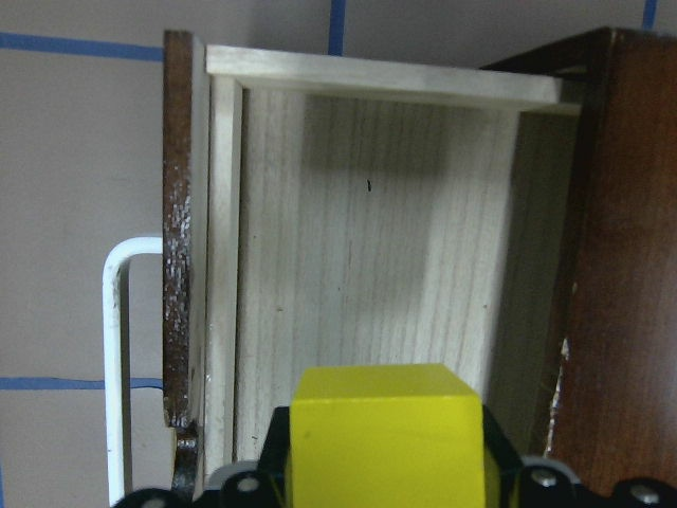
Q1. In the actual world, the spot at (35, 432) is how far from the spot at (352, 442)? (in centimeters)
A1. 34.7 centimeters.

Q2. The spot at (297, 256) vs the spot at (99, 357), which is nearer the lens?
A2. The spot at (297, 256).

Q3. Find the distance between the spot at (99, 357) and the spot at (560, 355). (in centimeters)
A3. 32.2 centimeters.

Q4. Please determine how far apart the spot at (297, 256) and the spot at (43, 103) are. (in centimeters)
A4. 21.7 centimeters.

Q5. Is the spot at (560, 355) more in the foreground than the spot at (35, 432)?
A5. Yep.

